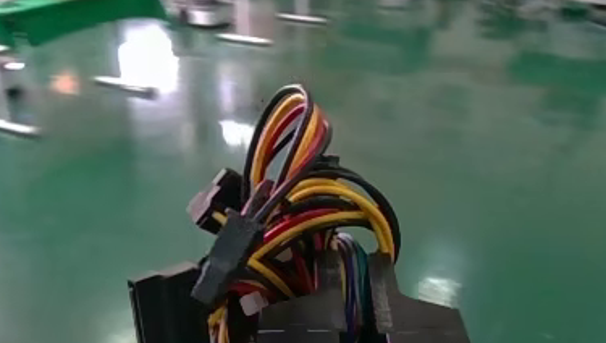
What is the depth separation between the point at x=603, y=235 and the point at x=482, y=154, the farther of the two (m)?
0.75 metres more distance.
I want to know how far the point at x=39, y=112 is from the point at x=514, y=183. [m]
My estimate is 2.72 metres.
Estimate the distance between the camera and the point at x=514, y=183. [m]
3.19 metres from the camera.
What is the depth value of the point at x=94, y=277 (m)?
Estimated at 2.54 metres.
